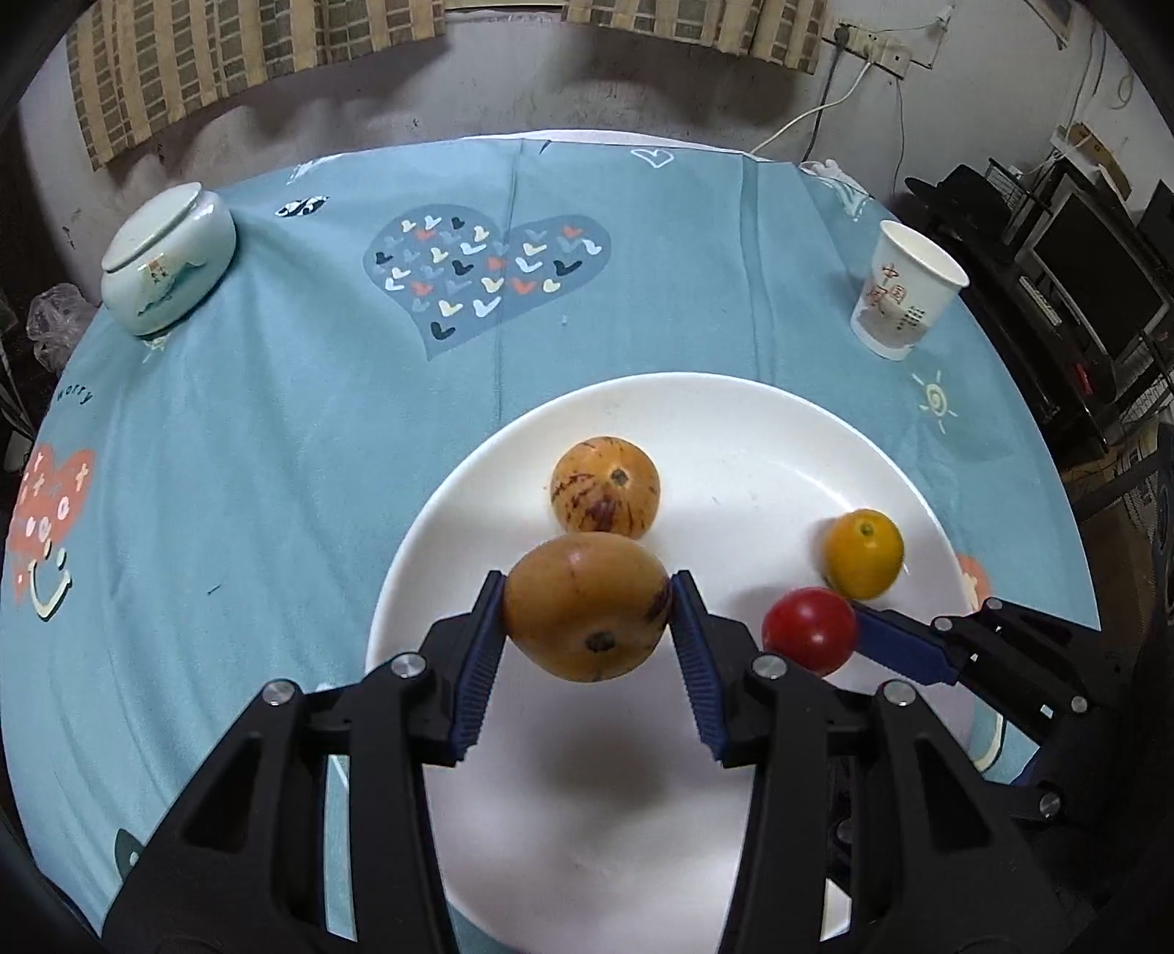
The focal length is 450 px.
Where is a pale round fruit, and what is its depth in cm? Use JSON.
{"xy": [605, 485], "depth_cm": 15.5}
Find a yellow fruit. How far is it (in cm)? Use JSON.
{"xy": [862, 544], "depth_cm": 15.3}
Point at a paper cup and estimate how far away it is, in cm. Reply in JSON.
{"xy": [915, 279], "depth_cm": 20.8}
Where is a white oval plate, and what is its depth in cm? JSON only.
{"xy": [588, 826], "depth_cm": 12.6}
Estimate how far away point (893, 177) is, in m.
0.773
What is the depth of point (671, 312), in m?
0.258
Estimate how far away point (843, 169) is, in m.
0.783
